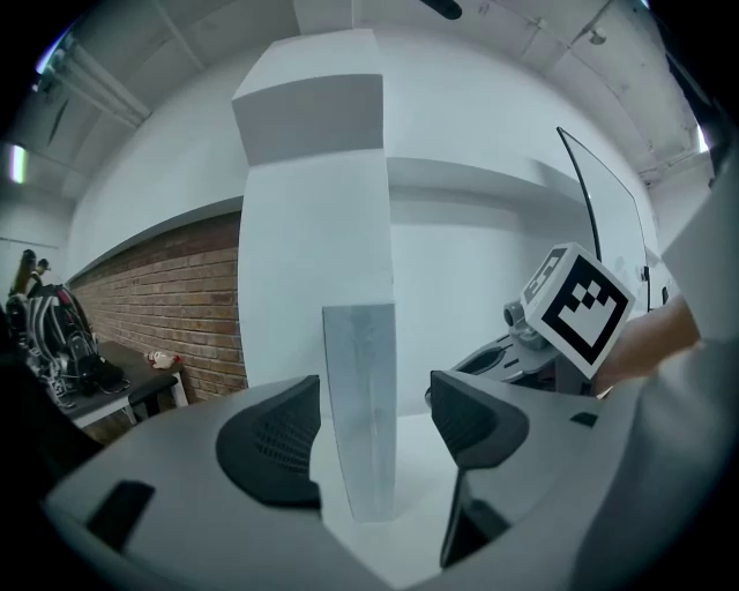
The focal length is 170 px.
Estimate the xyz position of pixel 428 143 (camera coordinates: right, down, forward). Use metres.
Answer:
(0.181, -0.474, 0.441)

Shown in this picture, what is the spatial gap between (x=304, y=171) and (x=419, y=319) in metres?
0.598

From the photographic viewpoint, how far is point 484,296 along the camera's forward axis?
24.43 inches

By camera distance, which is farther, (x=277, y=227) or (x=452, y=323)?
(x=452, y=323)

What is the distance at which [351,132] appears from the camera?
1.221 ft

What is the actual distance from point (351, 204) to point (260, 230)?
0.835 feet

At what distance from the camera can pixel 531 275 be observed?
2.076ft

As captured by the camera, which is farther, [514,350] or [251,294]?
[251,294]

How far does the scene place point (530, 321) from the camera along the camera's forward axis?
8.8 cm

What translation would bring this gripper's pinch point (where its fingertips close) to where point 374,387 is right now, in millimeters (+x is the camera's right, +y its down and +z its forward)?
(-6, 28, 27)

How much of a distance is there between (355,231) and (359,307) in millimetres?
322

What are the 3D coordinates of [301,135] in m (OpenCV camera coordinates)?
(-0.194, -0.433, 0.365)

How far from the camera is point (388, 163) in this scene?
46.7 centimetres

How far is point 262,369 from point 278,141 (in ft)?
2.106

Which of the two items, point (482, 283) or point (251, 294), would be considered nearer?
point (251, 294)

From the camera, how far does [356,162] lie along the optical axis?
0.413 m

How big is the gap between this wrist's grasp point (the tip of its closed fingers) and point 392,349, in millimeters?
29

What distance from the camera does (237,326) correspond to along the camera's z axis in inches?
23.39

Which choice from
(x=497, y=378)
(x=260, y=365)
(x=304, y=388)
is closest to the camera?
(x=304, y=388)

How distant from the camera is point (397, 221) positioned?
1.997 ft

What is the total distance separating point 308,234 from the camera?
41.0 cm

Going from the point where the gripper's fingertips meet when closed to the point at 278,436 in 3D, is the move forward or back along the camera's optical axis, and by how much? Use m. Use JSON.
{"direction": "back", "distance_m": 0.059}

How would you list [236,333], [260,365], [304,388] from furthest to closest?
[236,333]
[260,365]
[304,388]

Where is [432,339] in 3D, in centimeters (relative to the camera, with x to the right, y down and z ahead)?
(22.2, 17.8, 61.1)

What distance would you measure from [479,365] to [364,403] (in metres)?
0.130

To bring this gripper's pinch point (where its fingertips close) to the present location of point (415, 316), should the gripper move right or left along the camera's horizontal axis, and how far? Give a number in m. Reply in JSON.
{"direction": "right", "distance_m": 0.145}

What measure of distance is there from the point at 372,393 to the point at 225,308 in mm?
755
